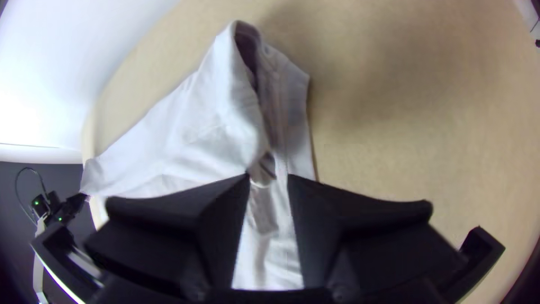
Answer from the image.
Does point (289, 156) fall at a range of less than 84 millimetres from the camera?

no

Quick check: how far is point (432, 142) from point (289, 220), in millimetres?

That's roughly 124 millimetres.

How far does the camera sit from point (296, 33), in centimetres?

I'd say 14.7 centimetres.

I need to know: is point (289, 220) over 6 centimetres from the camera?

yes

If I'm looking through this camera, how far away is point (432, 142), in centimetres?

About 10.0 centimetres from the camera.

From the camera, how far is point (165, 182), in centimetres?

19.9 centimetres or so.

